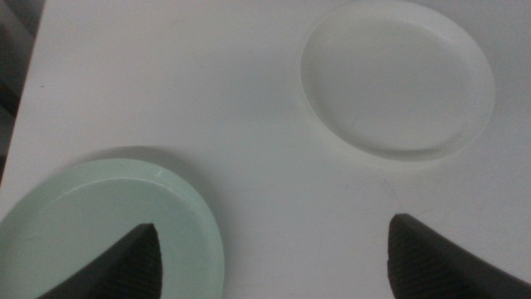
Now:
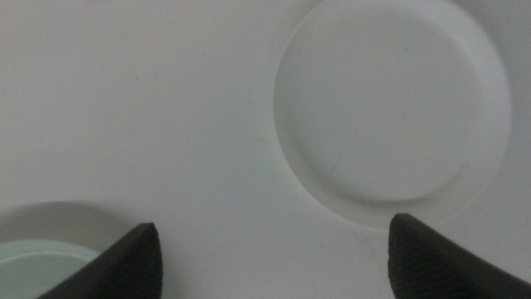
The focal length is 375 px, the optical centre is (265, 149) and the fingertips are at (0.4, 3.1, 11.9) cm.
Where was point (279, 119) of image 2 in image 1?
[306, 91]
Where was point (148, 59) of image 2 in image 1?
[210, 53]
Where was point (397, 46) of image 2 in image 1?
[394, 44]
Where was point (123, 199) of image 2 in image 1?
[187, 145]
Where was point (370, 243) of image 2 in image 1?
[390, 185]
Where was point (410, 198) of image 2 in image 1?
[417, 148]
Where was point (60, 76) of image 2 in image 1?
[148, 64]
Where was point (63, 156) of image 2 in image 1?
[145, 115]
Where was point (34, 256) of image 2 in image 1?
[118, 180]
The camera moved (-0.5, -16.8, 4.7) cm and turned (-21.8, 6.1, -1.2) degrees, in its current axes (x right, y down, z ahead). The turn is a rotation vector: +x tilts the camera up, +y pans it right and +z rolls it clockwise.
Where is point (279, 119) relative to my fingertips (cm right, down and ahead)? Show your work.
Same point in image 1: (306, 91)
Lens distortion: small
Corrected for the turn = (306, 91) rotated by (21.8, -6.1, 1.2) degrees = (271, -71)
Parallax in y = -71 - 119 = -190 px
Pixels from centre = -71 - 149 = -220 px
Depth = (focal length · move down - pixels from centre · move ahead) / parallax = (375 · (-16.8) - (-220) · 4.7) / (-190) = (-6300 - (-1034)) / (-190) = -5266 / (-190) = 27.7 cm
Right of the camera = (x - centre x) · depth / focal length = (279 - 265) · 27.7 / 375 = 1.0 cm
Down from the camera = (y - centre y) · depth / focal length = (119 - 149) · 27.7 / 375 = -2.2 cm
From the fingertips = (right, down, depth) - fingertips = (1.0, -2.2, 27.7) - (0.4, 3.1, 11.9) = (0.6, -5.3, 15.8) cm
Would closing now pinch that exact spot? no
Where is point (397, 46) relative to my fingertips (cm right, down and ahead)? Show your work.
Same point in image 1: (394, 44)
Lens distortion: small
Corrected for the turn = (394, 44) rotated by (21.8, -6.1, 1.2) degrees = (376, -127)
Parallax in y = -127 - 46 = -173 px
Pixels from centre = -127 - 149 = -276 px
Depth = (focal length · move down - pixels from centre · move ahead) / parallax = (375 · (-16.8) - (-276) · 4.7) / (-173) = (-6300 - (-1297.2)) / (-173) = -5002.8 / (-173) = 28.9 cm
Right of the camera = (x - centre x) · depth / focal length = (397 - 265) · 28.9 / 375 = 10.2 cm
Down from the camera = (y - centre y) · depth / focal length = (46 - 149) · 28.9 / 375 = -7.9 cm
From the fingertips = (right, down, depth) - fingertips = (10.2, -7.9, 28.9) - (0.4, 3.1, 11.9) = (9.8, -11.0, 17.0) cm
Would closing now pinch that exact spot? no
